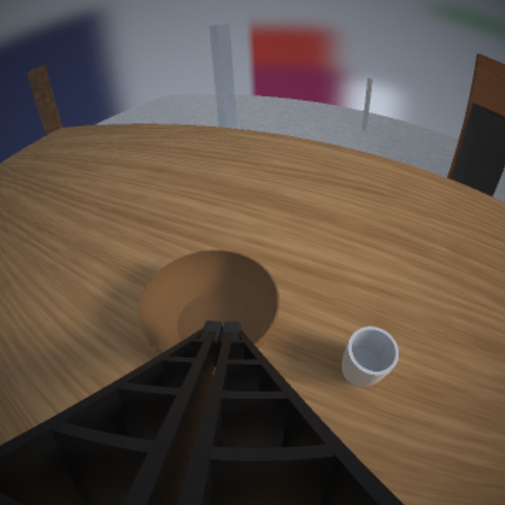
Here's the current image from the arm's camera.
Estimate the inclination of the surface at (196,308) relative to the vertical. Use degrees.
89

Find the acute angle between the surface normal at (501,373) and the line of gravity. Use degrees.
0

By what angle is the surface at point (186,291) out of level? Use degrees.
37

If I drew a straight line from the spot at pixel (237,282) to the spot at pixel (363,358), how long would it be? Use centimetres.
10.0

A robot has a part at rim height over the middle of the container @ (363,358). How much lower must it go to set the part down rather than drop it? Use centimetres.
2.1

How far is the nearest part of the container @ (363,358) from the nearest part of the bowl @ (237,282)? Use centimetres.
4.3

